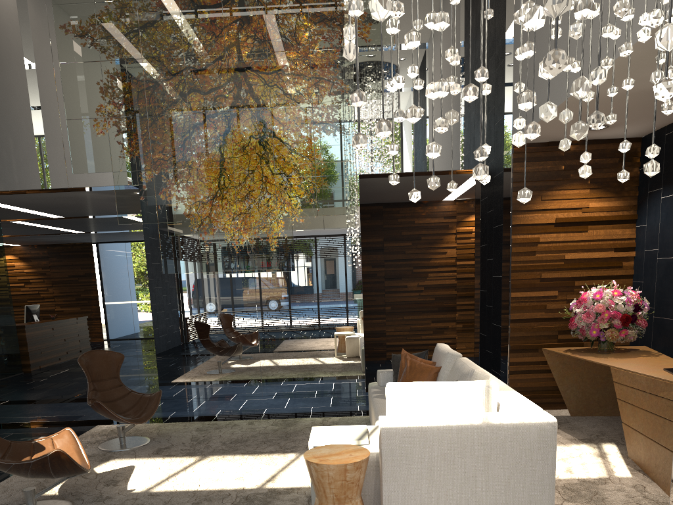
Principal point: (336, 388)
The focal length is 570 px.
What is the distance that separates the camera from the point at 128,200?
251 inches

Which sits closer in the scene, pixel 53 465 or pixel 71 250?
pixel 53 465

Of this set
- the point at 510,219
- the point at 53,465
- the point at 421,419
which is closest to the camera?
the point at 421,419

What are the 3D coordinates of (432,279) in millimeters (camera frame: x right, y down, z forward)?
(1728, -1979, 10238)

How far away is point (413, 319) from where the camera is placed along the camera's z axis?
10384 millimetres

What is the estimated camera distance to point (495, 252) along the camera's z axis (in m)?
6.54

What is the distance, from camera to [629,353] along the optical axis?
5.22 m

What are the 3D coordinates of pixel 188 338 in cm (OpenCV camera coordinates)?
(-197, -67, 758)

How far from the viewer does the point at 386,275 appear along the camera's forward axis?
33.6 ft

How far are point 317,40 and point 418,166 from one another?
1.89 metres

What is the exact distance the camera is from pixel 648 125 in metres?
5.23

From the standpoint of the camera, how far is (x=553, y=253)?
5945 millimetres

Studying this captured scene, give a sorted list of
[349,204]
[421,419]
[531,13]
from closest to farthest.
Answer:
[531,13] < [421,419] < [349,204]

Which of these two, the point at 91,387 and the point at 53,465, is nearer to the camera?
the point at 53,465

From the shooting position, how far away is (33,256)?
1606 cm

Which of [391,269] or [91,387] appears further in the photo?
[391,269]

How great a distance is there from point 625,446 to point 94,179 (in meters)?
6.81

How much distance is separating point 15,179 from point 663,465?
7860 millimetres

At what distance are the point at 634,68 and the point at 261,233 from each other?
391 centimetres

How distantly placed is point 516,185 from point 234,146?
3.06 metres

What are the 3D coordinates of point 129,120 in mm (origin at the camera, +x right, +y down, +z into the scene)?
(-2270, -2940, 6203)

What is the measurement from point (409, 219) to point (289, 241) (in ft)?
11.5

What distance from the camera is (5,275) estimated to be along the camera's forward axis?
405 inches
